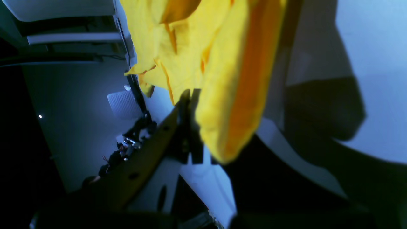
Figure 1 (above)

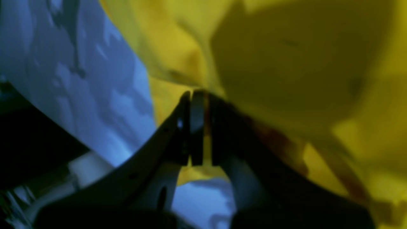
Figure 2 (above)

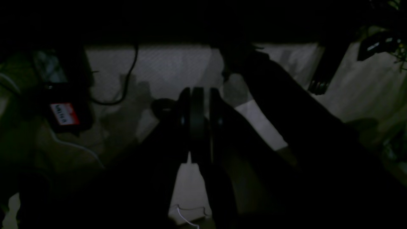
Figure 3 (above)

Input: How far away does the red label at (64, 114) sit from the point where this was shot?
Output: 38.1 cm.
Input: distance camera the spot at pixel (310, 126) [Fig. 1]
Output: 8.8 cm.
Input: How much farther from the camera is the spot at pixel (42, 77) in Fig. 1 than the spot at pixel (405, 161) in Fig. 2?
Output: 256.8 cm.
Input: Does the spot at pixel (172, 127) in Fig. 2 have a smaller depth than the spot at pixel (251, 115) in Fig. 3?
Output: Yep.
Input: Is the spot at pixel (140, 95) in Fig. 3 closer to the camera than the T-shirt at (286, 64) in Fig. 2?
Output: Nope.
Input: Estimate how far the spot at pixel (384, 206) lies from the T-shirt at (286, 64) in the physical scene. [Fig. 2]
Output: 9.1 cm.
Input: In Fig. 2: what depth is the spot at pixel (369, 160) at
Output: 8.4 cm.
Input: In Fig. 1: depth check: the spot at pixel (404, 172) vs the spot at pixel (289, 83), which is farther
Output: The spot at pixel (289, 83).
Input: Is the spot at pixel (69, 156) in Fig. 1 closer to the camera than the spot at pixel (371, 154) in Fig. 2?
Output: Nope.
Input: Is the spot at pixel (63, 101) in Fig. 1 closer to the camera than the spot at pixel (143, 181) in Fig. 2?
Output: Nope.
